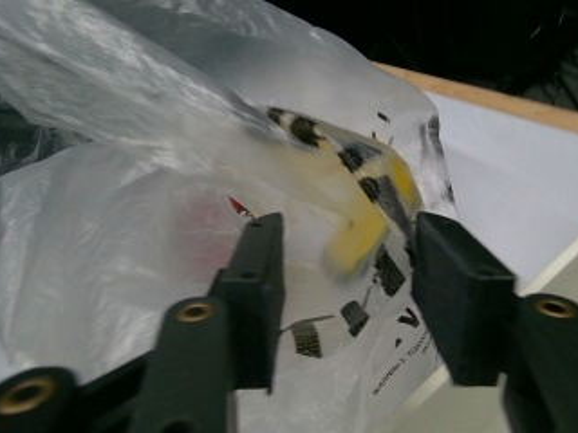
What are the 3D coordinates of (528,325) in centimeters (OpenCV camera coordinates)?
(4.1, 1.9, 6.4)

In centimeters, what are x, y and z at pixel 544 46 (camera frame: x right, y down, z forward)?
(94.6, -63.3, 138.2)

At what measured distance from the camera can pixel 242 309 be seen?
2.75 inches

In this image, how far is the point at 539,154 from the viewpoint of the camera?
0.968 ft

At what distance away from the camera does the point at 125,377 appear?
0.06 m

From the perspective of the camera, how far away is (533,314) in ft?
0.22

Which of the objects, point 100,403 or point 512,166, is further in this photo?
point 512,166

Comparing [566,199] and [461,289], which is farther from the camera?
[566,199]

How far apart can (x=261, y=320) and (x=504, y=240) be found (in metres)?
0.23

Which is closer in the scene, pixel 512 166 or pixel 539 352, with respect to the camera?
pixel 539 352

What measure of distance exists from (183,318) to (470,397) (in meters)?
0.14

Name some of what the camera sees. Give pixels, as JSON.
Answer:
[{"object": "crumpled clear plastic bag", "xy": [96, 208]}]

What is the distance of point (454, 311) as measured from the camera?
0.256 feet

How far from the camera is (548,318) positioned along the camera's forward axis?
0.211 feet

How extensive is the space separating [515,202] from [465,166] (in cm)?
5.3

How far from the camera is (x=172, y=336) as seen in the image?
0.195 ft

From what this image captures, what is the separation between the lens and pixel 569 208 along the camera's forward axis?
25.3cm

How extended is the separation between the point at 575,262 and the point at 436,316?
0.326ft
